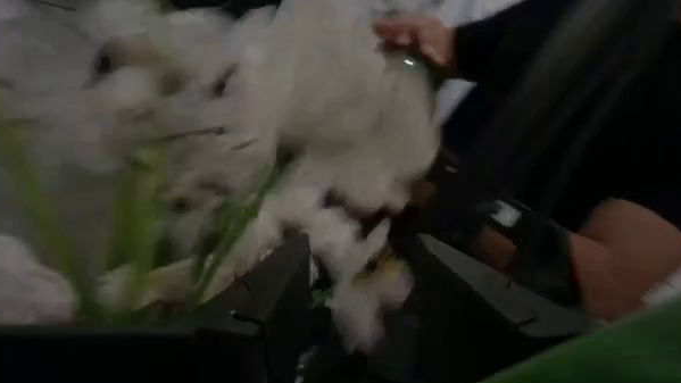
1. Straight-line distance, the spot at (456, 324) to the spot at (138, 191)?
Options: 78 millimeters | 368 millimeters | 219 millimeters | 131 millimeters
78 millimeters
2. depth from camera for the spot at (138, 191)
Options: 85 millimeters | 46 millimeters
85 millimeters
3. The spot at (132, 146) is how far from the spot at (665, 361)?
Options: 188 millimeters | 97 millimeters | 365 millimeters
97 millimeters
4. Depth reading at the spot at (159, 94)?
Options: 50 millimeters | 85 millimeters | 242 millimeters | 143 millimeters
85 millimeters
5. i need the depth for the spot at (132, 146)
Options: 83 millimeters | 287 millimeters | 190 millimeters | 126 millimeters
83 millimeters
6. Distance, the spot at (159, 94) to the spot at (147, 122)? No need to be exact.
7 millimeters
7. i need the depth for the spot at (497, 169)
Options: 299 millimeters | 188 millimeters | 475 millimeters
188 millimeters
